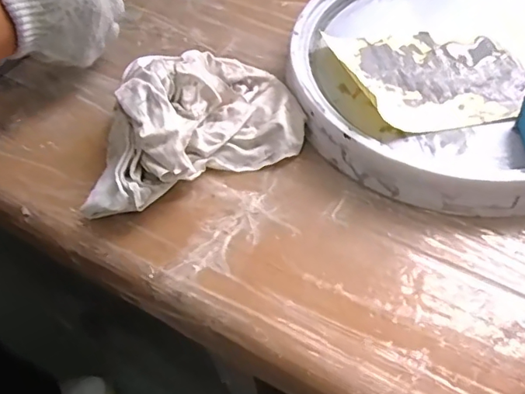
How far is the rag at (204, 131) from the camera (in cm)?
41.0
